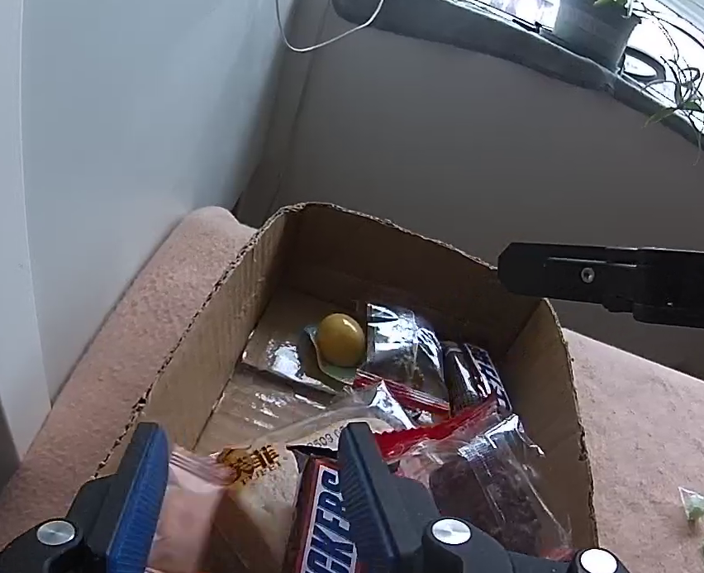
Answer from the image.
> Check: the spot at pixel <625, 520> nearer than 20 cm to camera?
No.
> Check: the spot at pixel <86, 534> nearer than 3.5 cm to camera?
No.
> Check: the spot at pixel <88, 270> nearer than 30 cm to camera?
Yes.
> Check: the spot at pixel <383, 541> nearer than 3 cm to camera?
No.
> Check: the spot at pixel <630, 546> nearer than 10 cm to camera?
No.
